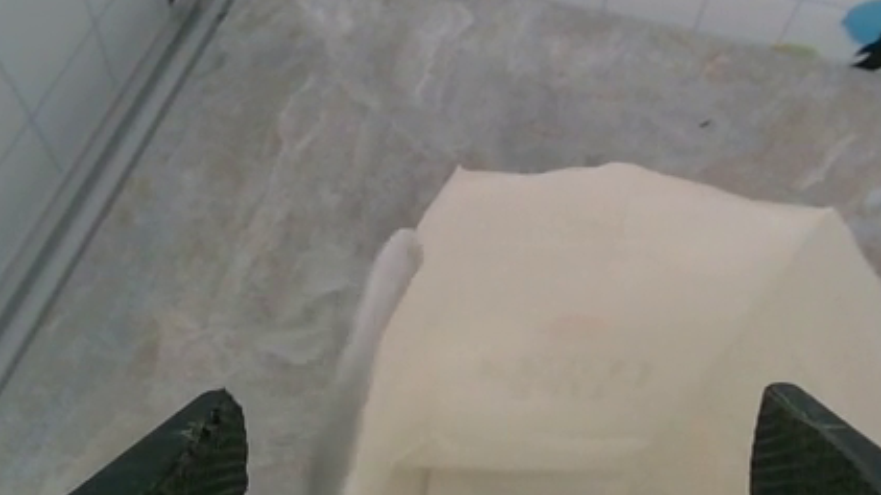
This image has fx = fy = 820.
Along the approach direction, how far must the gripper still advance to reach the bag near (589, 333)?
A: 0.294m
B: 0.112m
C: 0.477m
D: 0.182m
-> D: 0.182m
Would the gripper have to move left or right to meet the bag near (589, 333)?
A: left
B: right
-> B: right
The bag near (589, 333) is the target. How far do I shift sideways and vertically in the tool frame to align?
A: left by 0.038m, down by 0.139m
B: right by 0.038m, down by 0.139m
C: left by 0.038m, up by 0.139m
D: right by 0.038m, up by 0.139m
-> B: right by 0.038m, down by 0.139m
